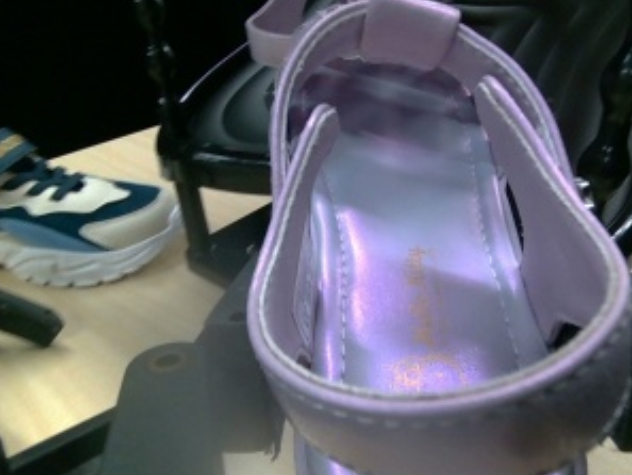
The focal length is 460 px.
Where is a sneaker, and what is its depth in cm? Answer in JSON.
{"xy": [69, 228], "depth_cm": 30.8}
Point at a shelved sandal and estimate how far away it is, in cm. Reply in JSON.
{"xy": [441, 333], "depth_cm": 9.4}
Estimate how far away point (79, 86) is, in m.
0.897
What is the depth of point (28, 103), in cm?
84.6
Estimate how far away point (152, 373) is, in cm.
6.1
